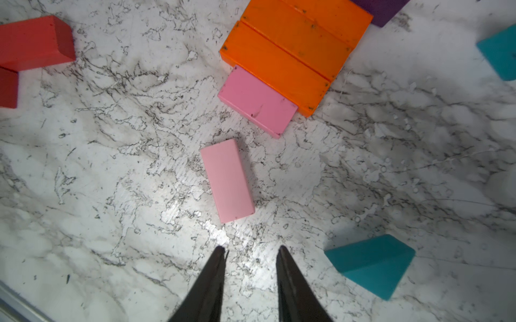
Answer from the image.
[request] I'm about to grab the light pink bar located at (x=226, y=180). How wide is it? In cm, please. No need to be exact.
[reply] approx. 3 centimetres
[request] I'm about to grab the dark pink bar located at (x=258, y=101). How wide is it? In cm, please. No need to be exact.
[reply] approx. 3 centimetres
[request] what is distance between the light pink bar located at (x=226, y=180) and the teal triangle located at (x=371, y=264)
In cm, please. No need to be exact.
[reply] approx. 12 centimetres
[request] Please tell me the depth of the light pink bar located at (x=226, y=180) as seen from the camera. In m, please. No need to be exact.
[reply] approx. 0.15 metres
